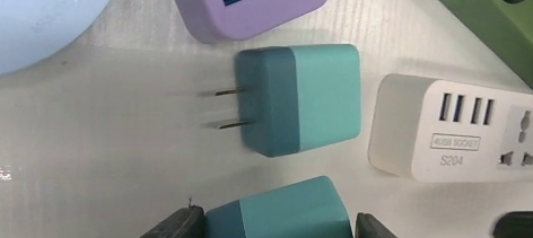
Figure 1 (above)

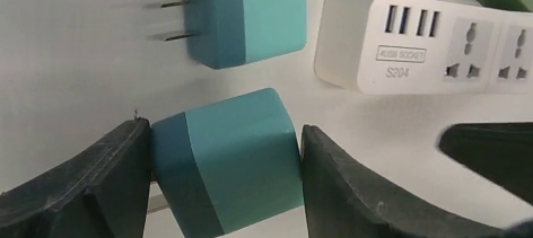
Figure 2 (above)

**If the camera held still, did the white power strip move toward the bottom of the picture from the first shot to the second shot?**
no

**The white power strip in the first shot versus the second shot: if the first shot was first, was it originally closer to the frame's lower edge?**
yes

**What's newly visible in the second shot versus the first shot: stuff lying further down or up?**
down

